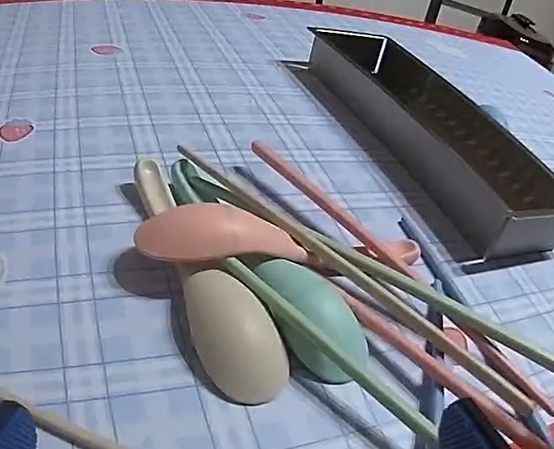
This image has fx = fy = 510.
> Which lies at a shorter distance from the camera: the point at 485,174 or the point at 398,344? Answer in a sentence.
Of the point at 485,174 and the point at 398,344, the shallower in depth is the point at 398,344.
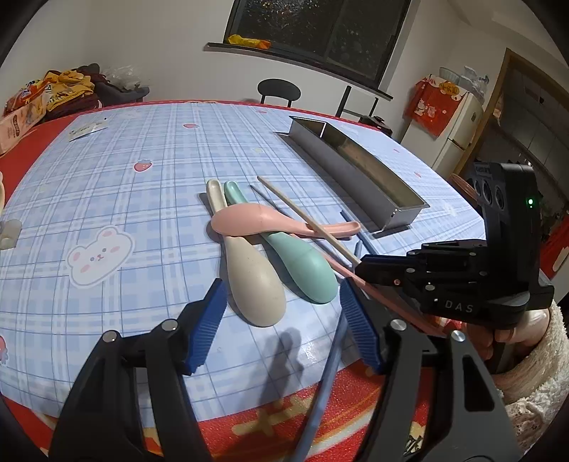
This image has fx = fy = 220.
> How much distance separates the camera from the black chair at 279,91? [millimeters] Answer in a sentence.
The distance from the camera to the black chair at 279,91 is 1053 mm.
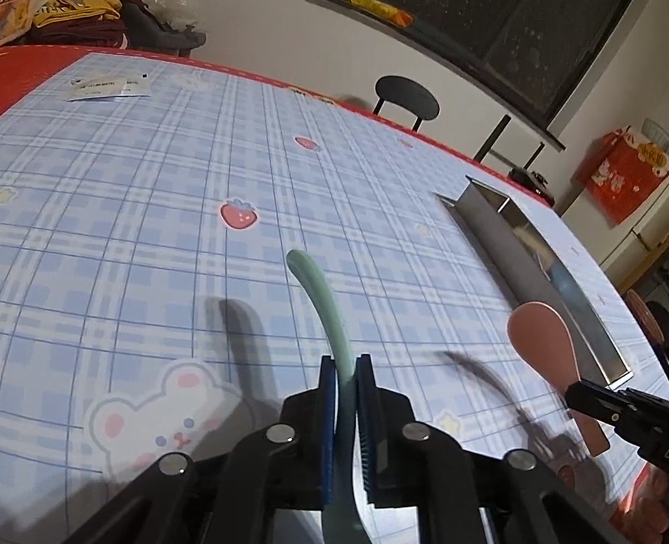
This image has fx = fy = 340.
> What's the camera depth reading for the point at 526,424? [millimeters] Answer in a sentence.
The point at 526,424 has a depth from the camera of 190 mm.
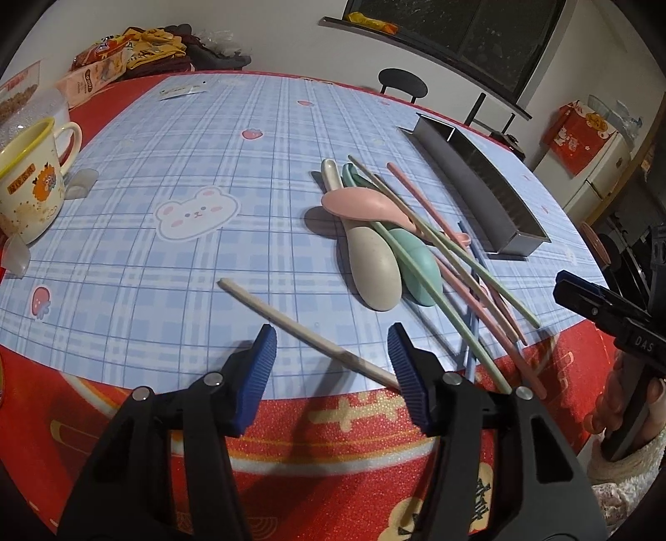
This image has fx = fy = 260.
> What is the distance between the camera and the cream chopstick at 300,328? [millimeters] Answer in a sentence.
The depth of the cream chopstick at 300,328 is 142 mm.
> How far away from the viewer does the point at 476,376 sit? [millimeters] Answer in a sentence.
The image puts the point at 476,376 at a depth of 153 mm.
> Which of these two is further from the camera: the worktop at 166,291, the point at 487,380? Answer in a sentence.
Of the worktop at 166,291 and the point at 487,380, the more remote from the camera is the point at 487,380.
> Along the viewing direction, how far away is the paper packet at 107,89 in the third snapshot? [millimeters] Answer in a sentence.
Relative to the camera, the paper packet at 107,89 in the third snapshot sits at a depth of 250 mm.
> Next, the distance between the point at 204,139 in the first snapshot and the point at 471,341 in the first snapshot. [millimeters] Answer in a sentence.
Between the point at 204,139 in the first snapshot and the point at 471,341 in the first snapshot, the distance is 209 mm.
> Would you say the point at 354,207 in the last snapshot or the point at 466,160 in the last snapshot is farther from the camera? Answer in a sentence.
Looking at the point at 354,207 in the last snapshot and the point at 466,160 in the last snapshot, the one further back is the point at 466,160 in the last snapshot.
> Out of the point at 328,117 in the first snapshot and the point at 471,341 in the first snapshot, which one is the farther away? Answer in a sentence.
Of the point at 328,117 in the first snapshot and the point at 471,341 in the first snapshot, the one with the larger depth is the point at 328,117 in the first snapshot.
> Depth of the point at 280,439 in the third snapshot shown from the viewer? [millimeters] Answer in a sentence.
The image puts the point at 280,439 in the third snapshot shown at a depth of 73 mm.
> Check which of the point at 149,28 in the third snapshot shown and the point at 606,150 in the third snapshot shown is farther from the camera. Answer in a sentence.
Of the point at 149,28 in the third snapshot shown and the point at 606,150 in the third snapshot shown, the camera is farther from the point at 606,150 in the third snapshot shown.
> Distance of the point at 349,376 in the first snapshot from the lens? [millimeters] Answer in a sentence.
The point at 349,376 in the first snapshot has a depth from the camera of 191 mm.
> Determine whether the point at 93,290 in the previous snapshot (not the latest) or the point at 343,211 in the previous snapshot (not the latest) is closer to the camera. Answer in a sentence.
Checking the point at 93,290 in the previous snapshot (not the latest) against the point at 343,211 in the previous snapshot (not the latest), the one with less depth is the point at 93,290 in the previous snapshot (not the latest).
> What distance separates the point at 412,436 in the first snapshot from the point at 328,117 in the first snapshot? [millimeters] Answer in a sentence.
The straight-line distance between the point at 412,436 in the first snapshot and the point at 328,117 in the first snapshot is 272 mm.
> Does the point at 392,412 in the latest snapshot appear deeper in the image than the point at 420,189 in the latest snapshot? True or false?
False
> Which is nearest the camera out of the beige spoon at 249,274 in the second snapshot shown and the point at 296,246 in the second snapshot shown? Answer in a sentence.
Comparing the beige spoon at 249,274 in the second snapshot shown and the point at 296,246 in the second snapshot shown, the smaller distance from the camera belongs to the beige spoon at 249,274 in the second snapshot shown.
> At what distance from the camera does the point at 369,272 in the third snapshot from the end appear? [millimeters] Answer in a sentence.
Looking through the camera, the point at 369,272 in the third snapshot from the end is about 172 mm away.
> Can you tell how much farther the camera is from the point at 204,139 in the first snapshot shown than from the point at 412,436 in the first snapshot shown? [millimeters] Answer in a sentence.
Subtracting the depth of the point at 412,436 in the first snapshot shown from that of the point at 204,139 in the first snapshot shown gives 142 mm.
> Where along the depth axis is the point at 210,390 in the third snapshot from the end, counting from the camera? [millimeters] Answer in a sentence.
The camera is separated from the point at 210,390 in the third snapshot from the end by 96 mm.
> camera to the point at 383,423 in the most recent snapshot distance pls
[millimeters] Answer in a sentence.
The point at 383,423 in the most recent snapshot lies at roughly 122 mm from the camera.
